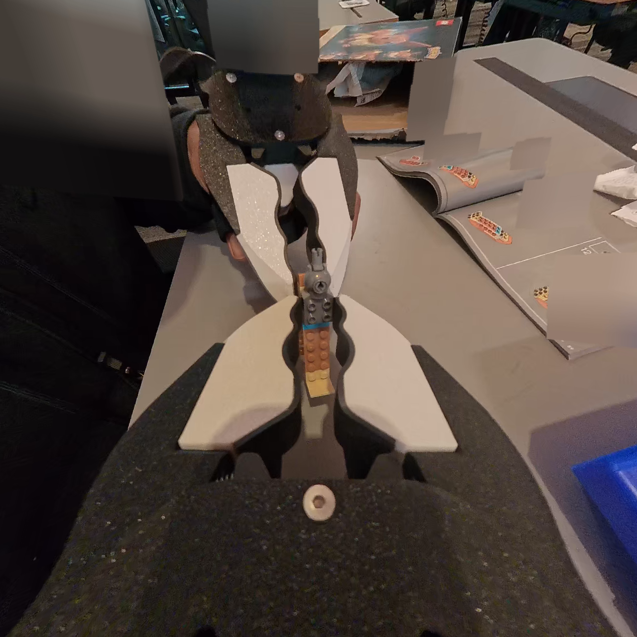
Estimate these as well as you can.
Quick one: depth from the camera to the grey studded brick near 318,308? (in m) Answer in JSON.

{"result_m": 0.140}

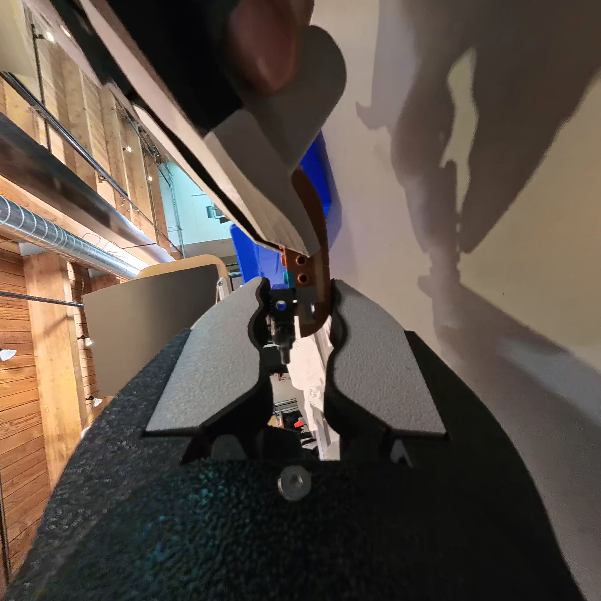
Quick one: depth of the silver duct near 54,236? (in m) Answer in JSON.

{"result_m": 2.482}

